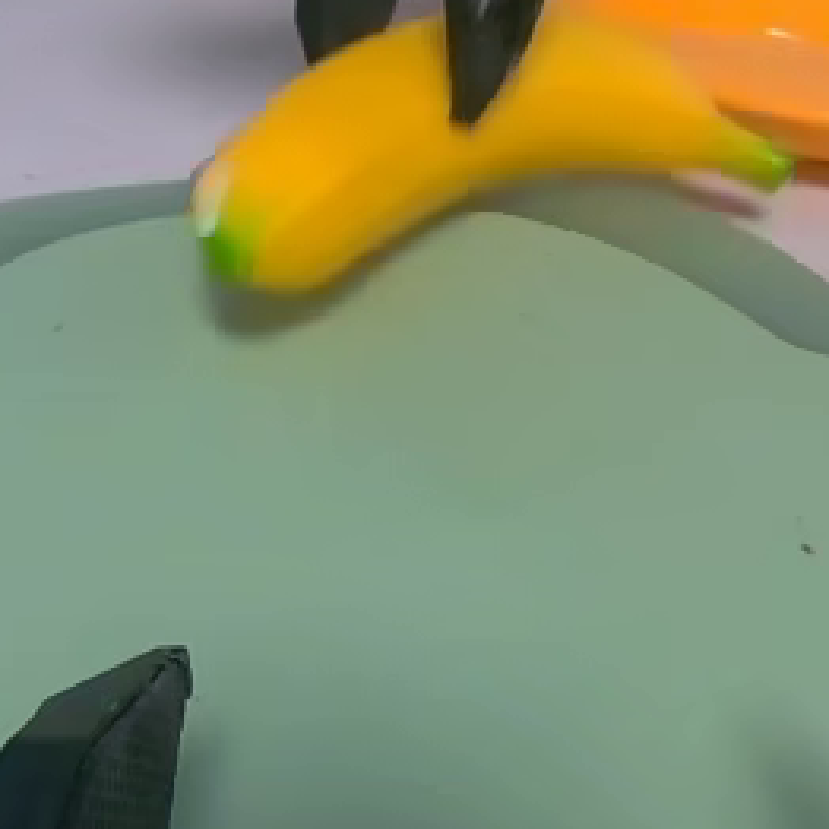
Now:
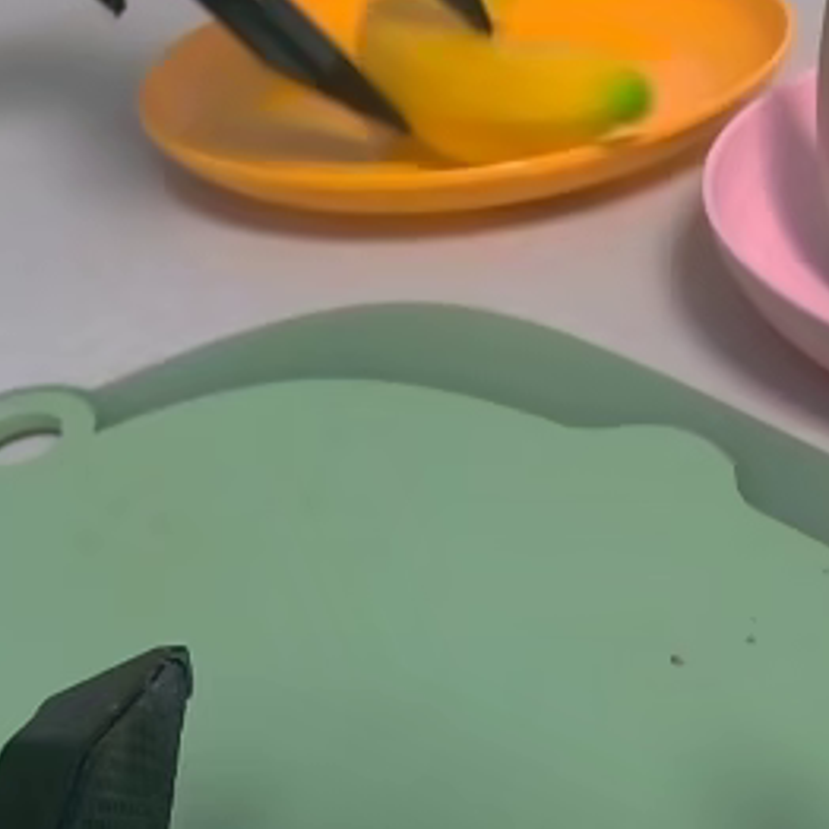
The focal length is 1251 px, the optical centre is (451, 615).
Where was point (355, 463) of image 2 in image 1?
[580, 304]
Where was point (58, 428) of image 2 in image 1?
hidden
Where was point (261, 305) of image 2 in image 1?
hidden
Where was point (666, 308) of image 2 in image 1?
out of view
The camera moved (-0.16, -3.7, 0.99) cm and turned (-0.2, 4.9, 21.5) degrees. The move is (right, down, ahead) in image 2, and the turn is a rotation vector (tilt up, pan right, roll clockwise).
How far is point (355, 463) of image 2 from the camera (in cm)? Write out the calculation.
Same point in image 1: (580, 304)
Lens distortion: small
Without the rotation = (580, 304) rotated by (0.2, -4.9, -21.5) degrees = (352, 294)
Parallax in y = 294 − 463 = -169 px
Pixels from centre = 294 − 615 = -321 px
Depth = (focal length × move down − pixels from centre × move ahead) / parallax = (1251 × (-3.7) − (-321) × 0.99) / (-169) = (-4628.7 − (-317.79)) / (-169) = -4310.91 / (-169) = 25.5 cm
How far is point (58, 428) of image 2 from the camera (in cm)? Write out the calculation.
Same point in image 1: hidden, so can't triangulate
Depth ≈ 28.9 cm
